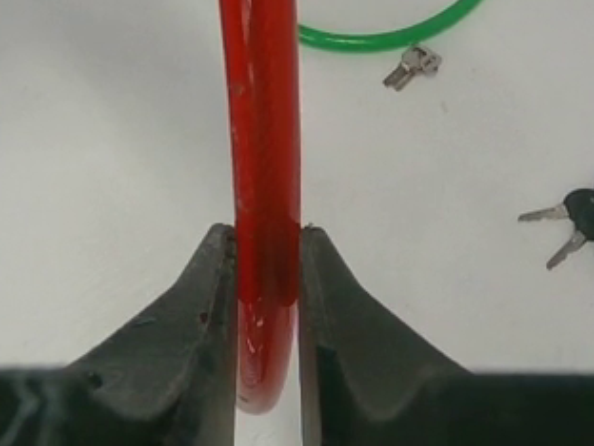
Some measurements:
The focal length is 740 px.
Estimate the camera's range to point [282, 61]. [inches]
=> 4.6 inches
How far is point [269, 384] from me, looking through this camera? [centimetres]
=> 14.3 centimetres
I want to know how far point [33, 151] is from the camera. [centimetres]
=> 50.2 centimetres
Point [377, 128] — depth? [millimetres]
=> 502 millimetres
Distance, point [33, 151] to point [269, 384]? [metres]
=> 0.407 metres
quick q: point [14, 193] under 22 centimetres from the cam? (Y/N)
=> N
